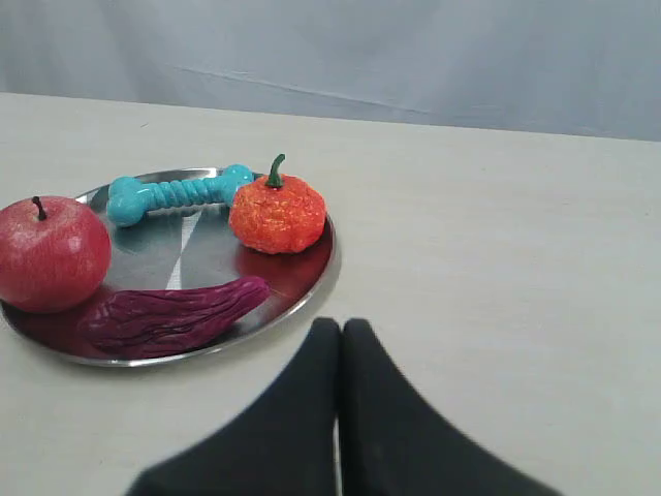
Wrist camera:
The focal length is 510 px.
Depth-wise, which is further back, the table at x=496, y=259 or the spot at pixel x=630, y=414? Tell me briefly. The table at x=496, y=259, I'd say.
Tell me the distance from the viewpoint to the bone at x=178, y=195. Answer in inches. Tell me briefly. Around 18.8 inches.
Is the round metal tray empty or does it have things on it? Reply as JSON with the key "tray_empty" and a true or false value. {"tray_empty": false}
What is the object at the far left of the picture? It is a round red fruit with a short dark stem, like an apple.
the depth at the spot at pixel x=376, y=260, in inches? Answer in a sentence. I'd estimate 17.0 inches.
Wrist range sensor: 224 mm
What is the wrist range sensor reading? The wrist range sensor reads 224 mm.
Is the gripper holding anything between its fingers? No, it isn't.
